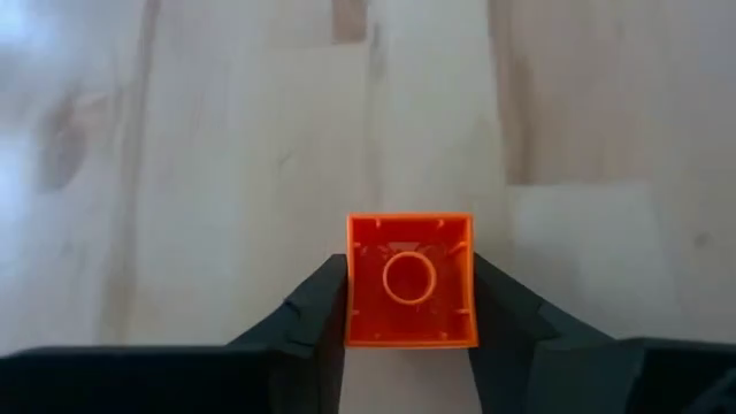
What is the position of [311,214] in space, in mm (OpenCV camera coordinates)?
(-17, 1, 108)

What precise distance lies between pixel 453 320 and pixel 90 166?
12.1cm

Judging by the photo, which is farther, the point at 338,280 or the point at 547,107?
the point at 547,107

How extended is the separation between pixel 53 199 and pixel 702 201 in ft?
0.628

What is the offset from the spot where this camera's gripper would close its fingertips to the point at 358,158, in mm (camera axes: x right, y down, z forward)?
(-14, -35, 2)

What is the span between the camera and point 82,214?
0.377ft

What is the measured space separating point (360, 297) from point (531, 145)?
67 mm

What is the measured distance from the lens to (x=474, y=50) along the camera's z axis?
0.117 metres

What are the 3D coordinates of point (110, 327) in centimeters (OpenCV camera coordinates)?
(-7.4, 3.3, 10.6)

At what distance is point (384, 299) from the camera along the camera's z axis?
0.084 metres

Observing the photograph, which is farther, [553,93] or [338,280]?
[553,93]

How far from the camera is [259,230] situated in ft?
0.357

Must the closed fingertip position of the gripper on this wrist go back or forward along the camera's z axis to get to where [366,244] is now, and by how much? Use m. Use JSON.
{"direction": "back", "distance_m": 0.022}

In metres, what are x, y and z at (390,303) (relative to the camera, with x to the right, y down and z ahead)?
(0.004, 0.021, 0.083)

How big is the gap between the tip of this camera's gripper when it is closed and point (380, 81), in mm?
61

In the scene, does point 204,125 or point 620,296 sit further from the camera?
point 204,125

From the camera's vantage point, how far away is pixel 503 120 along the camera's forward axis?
0.110 metres

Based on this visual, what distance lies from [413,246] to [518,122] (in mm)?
53

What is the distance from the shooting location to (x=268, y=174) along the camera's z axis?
113 millimetres

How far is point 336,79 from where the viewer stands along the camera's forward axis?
0.387 ft

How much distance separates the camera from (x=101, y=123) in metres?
0.122

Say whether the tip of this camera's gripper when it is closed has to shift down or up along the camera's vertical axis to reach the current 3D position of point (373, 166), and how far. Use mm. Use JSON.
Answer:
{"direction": "up", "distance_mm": 32}

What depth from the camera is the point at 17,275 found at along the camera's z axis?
0.367 ft

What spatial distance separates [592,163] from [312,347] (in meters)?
0.092

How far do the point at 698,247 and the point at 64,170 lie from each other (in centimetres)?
18.8
